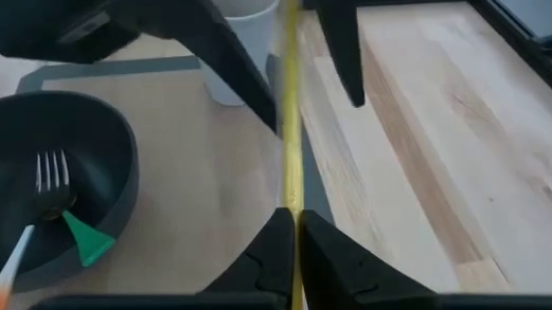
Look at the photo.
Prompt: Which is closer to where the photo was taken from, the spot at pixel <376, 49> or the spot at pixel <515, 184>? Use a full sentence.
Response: Between the spot at pixel <515, 184> and the spot at pixel <376, 49>, the nearer to the camera turns out to be the spot at pixel <515, 184>.

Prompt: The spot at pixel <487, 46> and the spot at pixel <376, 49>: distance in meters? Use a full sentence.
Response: Going straight from the spot at pixel <487, 46> to the spot at pixel <376, 49> covers 0.151 m.

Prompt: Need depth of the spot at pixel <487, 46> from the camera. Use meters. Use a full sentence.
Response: In this image, the depth of the spot at pixel <487, 46> is roughly 0.460 m.

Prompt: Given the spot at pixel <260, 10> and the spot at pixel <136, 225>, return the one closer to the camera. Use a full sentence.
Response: Checking the spot at pixel <260, 10> against the spot at pixel <136, 225>, the one with less depth is the spot at pixel <136, 225>.

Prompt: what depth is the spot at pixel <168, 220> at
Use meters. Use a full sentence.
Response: Along the camera's viewing axis, the spot at pixel <168, 220> is 0.282 m out.

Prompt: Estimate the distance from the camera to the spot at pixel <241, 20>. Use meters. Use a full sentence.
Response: In camera coordinates, the spot at pixel <241, 20> has a depth of 0.272 m.

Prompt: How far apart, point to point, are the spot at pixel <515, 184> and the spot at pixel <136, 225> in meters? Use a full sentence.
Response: distance from the spot at pixel <515, 184> to the spot at pixel <136, 225> is roughly 0.344 m

